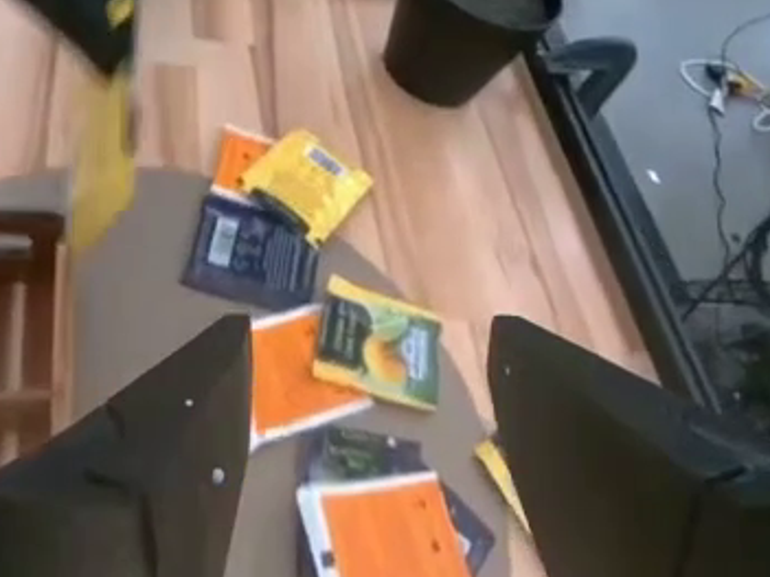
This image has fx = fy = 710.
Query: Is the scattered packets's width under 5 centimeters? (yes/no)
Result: No.
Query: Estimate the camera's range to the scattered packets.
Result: 38.9 centimeters.
